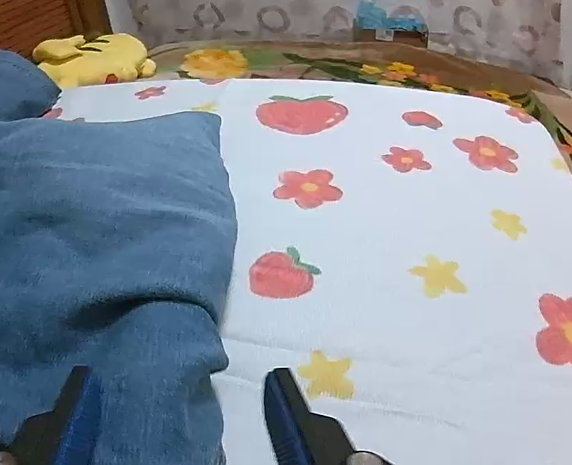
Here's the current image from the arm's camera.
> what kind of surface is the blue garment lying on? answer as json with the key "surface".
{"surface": "white cloth with a fruit and flower print"}
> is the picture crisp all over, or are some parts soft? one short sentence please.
it's a bit soft overall, especially the dark gripper tips near the bottom edge.
> Need depth of the yellow plush toy @ x=90, y=53 from the camera. Roughly is fine.
About 1.1 m
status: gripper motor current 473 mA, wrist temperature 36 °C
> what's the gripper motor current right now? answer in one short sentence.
the gripper motor current is 473 mA.
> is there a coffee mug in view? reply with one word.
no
